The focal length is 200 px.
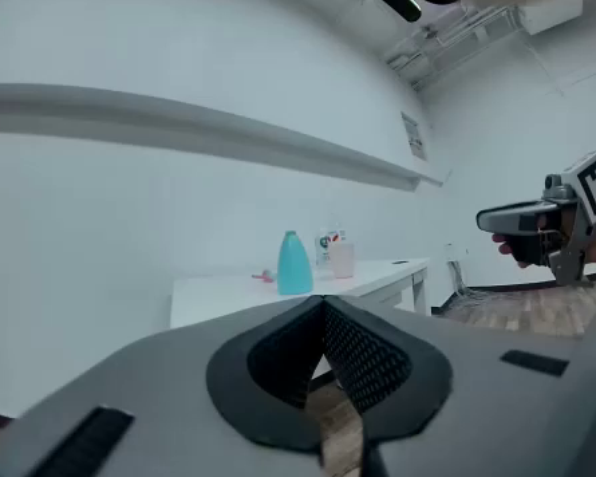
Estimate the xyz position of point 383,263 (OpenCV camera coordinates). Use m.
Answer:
(0.339, 0.108, 0.773)

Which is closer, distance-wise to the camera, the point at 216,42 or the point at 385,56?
the point at 216,42

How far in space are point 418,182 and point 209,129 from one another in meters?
2.048

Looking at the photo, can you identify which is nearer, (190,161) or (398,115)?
(190,161)

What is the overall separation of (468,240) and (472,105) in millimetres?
1768

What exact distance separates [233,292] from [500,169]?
281.5 centimetres

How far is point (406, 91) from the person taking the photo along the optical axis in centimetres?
194.3

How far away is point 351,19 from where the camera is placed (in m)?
1.295

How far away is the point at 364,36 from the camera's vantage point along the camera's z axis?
1.499 metres

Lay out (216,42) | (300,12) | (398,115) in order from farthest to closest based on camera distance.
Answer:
1. (398,115)
2. (300,12)
3. (216,42)

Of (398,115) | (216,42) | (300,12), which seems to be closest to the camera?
(216,42)

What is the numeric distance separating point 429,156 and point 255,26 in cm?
227.4

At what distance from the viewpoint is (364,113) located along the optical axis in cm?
136.5

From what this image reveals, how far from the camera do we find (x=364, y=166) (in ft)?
4.929

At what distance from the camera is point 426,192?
195.9cm

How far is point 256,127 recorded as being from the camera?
0.944 m

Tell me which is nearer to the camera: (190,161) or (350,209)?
(190,161)

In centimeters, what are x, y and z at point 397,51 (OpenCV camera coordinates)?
(115.7, -221.0, 158.9)

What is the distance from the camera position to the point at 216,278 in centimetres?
79.5

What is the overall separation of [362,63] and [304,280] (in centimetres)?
216.0

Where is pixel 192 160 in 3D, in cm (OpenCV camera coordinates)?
(-51.2, -35.2, 86.6)

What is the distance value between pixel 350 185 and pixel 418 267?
0.915 m

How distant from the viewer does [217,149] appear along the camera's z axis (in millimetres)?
926
